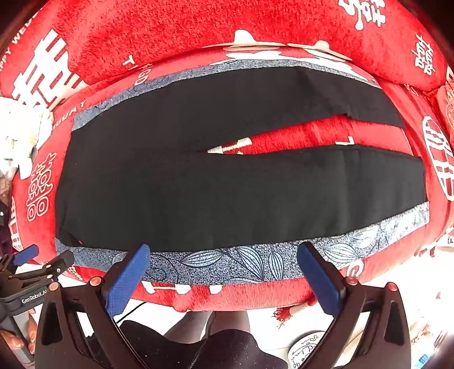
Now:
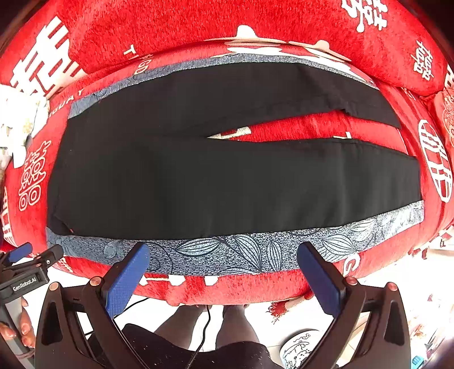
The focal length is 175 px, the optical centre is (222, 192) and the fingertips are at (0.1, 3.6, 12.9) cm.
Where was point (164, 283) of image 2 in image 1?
[171, 292]
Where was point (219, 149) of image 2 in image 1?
[219, 163]
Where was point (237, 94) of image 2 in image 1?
[236, 104]
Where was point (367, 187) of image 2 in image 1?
[370, 194]
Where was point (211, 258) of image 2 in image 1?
[215, 269]
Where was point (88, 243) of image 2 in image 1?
[97, 255]
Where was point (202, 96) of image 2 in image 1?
[201, 107]
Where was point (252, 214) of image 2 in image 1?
[253, 226]
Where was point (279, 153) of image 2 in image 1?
[280, 164]
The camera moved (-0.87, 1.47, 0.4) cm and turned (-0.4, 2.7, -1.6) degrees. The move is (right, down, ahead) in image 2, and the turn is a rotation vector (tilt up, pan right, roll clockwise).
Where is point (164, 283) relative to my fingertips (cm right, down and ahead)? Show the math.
Match in image 1: (171, 292)
Lens distortion: too large to triangulate
Depth by eye ≈ 23.1 cm
Right of the camera ≈ -8.9 cm
Down from the camera ≈ 13.8 cm
From the fingertips = (right, down, depth) − fingertips = (-8.9, 13.8, 23.1) − (0.1, 3.6, 12.9) = (-9.0, 10.2, 10.2) cm
Would closing now pinch that exact spot? no
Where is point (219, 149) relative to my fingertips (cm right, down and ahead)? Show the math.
Match in image 1: (219, 163)
Lens distortion: small
Corrected for the turn = (219, 163) rotated by (0.4, -2.7, 1.6) degrees = (212, 162)
Shift in y = 162 − 149 = 13 px
Pixels from centre = 162 − 192 = -30 px
Depth = (focal length × move down − pixels from centre × move ahead) ÷ shift = (175 × 1.47 − (-30) × 0.4) ÷ 13 = (257.25 − (-12)) ÷ 13 = 269.25 ÷ 13 = 20.7 cm
Right of the camera ≈ -0.4 cm
Down from the camera ≈ -5.3 cm
From the fingertips = (right, down, depth) − fingertips = (-0.4, -5.3, 20.7) − (0.1, 3.6, 12.9) = (-0.5, -8.9, 7.8) cm
Would closing now pinch that exact spot? no
